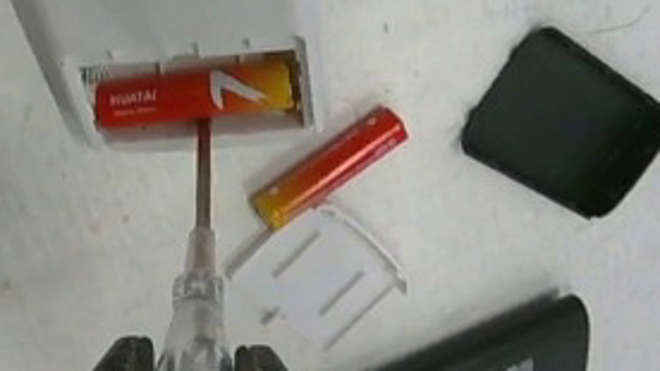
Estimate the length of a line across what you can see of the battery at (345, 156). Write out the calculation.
Actual size ≈ 4.3 cm
Opposite edges: (260, 217), (397, 120)
Size in the image = √((397 − 260)² + (217 − 120)²) = 168 px
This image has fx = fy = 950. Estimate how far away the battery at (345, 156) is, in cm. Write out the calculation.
Depth = focal length × actual size / size in the image = 950 × 4.3 / 168 = 24.3 cm
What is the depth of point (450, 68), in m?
0.249
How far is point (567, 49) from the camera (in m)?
0.255
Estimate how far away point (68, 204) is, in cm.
22.8
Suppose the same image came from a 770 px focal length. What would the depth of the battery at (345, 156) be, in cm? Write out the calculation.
Depth = focal length × actual size / size in the image = 770 × 4.3 / 168 = 19.7 cm
